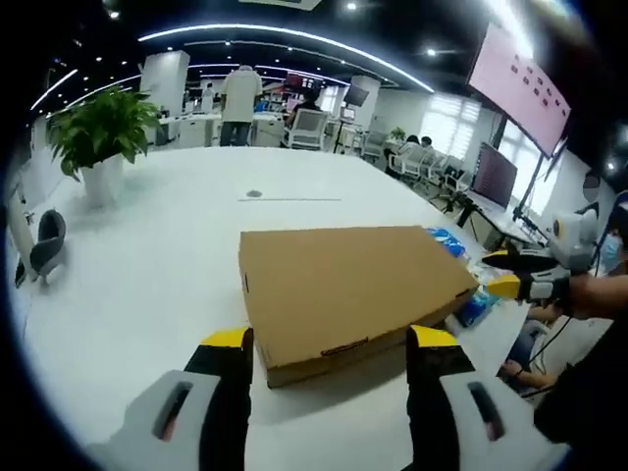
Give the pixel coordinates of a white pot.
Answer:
(102,183)

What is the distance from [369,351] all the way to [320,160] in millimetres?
893

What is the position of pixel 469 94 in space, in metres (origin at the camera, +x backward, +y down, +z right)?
(-3.047, -3.368, 3.356)

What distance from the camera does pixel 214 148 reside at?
0.814m

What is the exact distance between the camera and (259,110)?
422.9 cm

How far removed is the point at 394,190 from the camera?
80.3 centimetres

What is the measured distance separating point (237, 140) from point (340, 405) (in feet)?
9.325

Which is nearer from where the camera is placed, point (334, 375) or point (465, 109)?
point (334, 375)

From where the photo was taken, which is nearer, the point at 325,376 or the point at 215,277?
the point at 325,376

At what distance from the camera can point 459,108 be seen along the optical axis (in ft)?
11.082

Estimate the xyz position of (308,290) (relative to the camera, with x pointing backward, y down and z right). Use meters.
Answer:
(-0.177, 0.046, -0.015)

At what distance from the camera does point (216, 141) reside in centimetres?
263.3

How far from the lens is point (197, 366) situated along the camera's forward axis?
0.201 feet

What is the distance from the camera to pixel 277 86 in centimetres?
486.3

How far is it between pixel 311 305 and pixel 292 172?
612 mm

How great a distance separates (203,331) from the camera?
19.8cm

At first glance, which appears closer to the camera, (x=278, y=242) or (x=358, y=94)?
(x=278, y=242)

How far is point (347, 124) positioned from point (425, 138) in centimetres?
147.2
